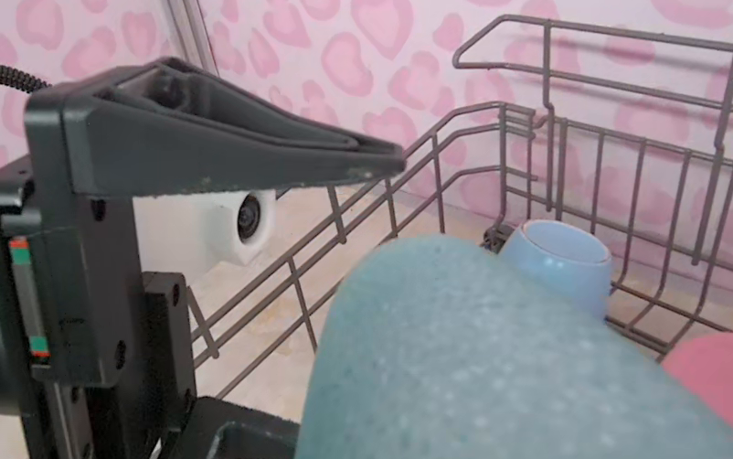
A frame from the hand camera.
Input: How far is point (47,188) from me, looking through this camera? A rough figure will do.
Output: 0.13 m
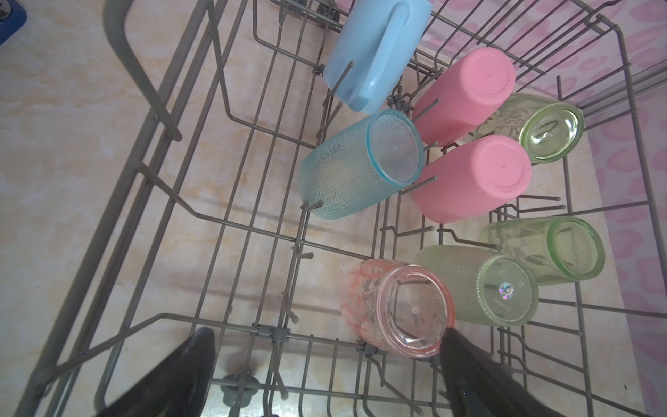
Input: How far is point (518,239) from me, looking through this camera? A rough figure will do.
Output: 0.27 m
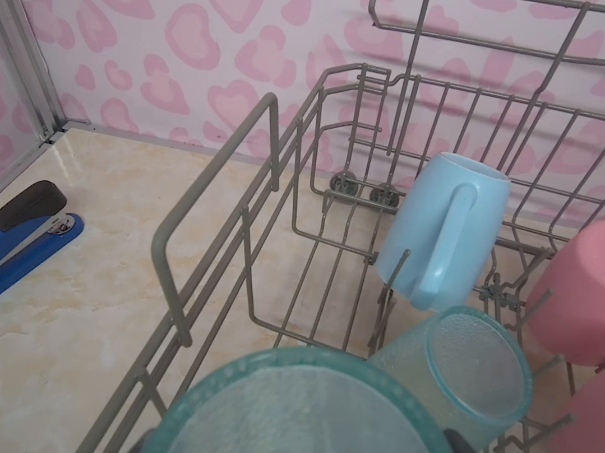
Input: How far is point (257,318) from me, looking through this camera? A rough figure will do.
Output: 0.36 m
